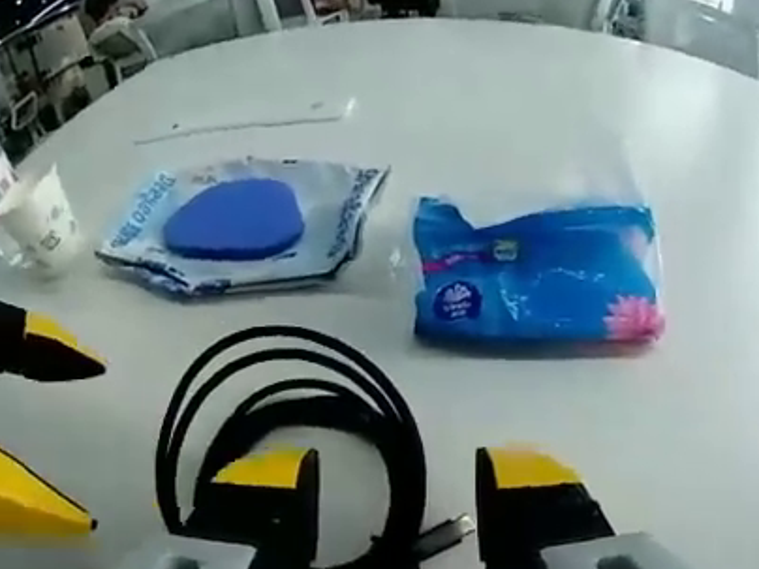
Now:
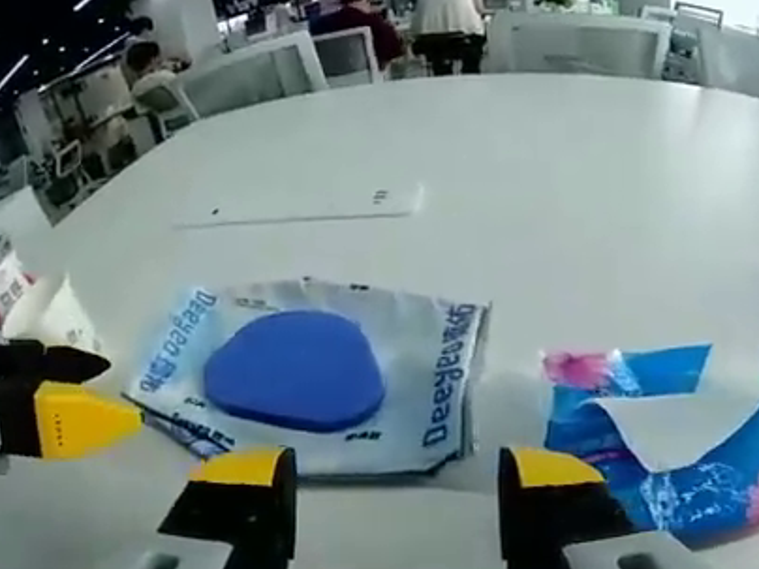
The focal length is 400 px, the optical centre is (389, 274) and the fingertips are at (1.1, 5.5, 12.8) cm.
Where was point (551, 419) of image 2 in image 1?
[416, 225]
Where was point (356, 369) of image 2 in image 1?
[282, 213]
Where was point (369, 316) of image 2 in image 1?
[296, 180]
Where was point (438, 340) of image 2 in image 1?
[348, 193]
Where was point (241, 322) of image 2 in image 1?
[194, 192]
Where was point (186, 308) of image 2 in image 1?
[151, 187]
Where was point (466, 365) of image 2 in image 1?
[365, 201]
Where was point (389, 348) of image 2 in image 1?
[311, 200]
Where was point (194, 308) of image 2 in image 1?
[157, 187]
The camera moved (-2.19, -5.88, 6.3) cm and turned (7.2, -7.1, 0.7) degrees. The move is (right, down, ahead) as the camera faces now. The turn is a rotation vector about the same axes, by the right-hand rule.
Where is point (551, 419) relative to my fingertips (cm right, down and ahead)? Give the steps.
Same point in image 1: (416, 225)
Lens distortion: too large to triangulate
Depth by eye: about 13.4 cm
Right of the camera: about 6.1 cm
Down from the camera: about 5.5 cm
From the fingertips = (right, down, depth) - fingertips = (6.1, 5.5, 13.4) - (1.1, 5.5, 12.8) = (5.0, 0.0, 0.6) cm
Between the fingers? maybe
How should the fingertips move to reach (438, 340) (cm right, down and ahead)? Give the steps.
Same point in image 1: (348, 193)
Lens distortion: small
Without the rotation = (348, 193) rotated by (-7.2, 7.1, -0.7) degrees = (397, 245)
Disparity in y = 245 - 340 = -95 px
Pixels from centre = 245 - 274 = -29 px
Depth = (focal length * move down - pixels from centre * move ahead) / disparity = (400 * (-5.88) - (-29) * 6.3) / (-95) = (-2352 - (-182.7)) / (-95) = -2169.3 / (-95) = 22.8 cm
Right of the camera: about 2.9 cm
Down from the camera: about 3.9 cm
From the fingertips = (right, down, depth) - fingertips = (2.9, 3.9, 22.8) - (1.1, 5.5, 12.8) = (1.8, -1.6, 10.0) cm
Between the fingers? no
